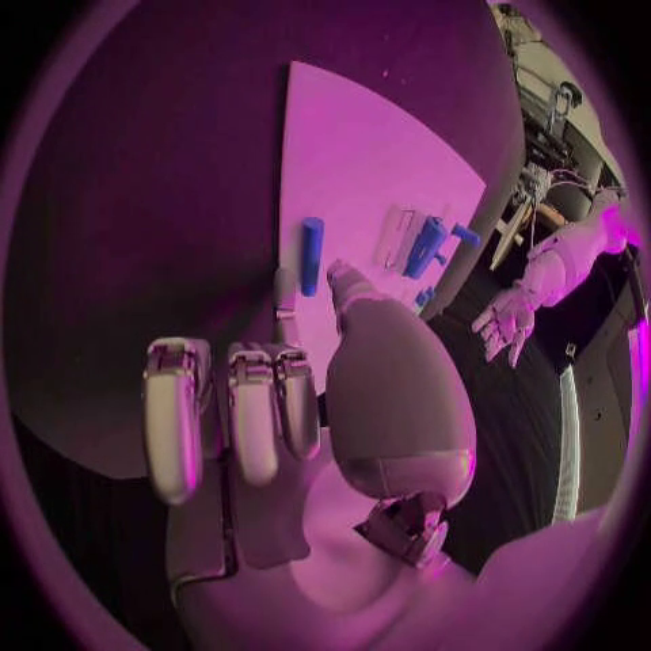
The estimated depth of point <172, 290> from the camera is 9.8 cm.
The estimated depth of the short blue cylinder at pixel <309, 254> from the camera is 12.4 cm.
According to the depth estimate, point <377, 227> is 16.2 cm from the camera.
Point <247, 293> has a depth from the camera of 13.6 cm.
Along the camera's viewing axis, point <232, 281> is 12.2 cm out.
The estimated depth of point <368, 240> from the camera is 16.7 cm.
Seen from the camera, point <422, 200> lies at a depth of 16.9 cm.
